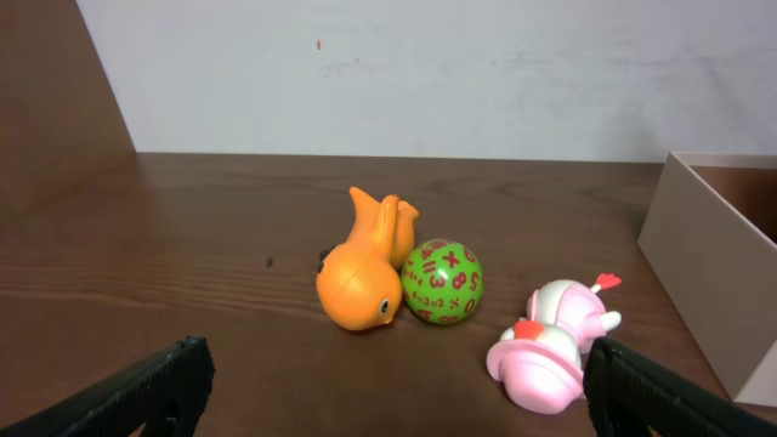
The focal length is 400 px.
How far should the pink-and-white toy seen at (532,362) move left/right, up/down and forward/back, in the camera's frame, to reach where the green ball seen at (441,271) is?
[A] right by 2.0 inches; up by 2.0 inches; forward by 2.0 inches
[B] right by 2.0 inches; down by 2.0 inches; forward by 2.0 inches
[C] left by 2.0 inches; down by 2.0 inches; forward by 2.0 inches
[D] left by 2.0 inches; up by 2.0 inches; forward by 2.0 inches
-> D
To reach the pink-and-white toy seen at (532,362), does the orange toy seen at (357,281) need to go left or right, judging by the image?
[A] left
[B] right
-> B
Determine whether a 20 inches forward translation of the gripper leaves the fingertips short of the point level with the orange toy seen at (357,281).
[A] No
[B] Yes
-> A
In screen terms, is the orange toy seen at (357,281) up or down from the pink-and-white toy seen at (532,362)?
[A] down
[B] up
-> B
